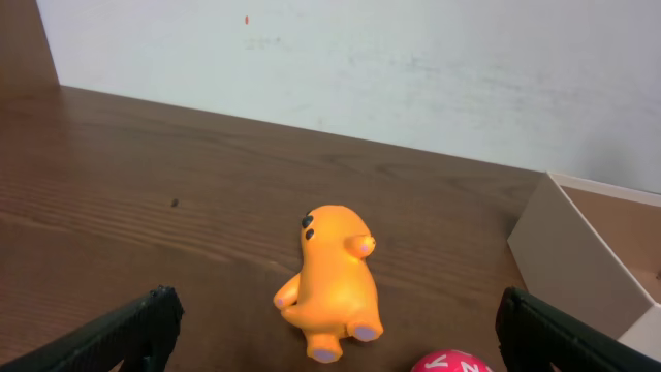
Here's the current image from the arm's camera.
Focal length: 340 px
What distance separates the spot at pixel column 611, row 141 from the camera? 575 millimeters
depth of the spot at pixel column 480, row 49 521 millimeters
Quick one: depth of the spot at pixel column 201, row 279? 298 millimeters
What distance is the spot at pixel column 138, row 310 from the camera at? 78 millimeters
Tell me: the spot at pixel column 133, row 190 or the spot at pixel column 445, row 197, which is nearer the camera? the spot at pixel column 133, row 190
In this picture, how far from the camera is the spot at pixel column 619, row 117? 554 millimeters
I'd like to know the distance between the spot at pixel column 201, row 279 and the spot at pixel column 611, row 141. 681 millimeters
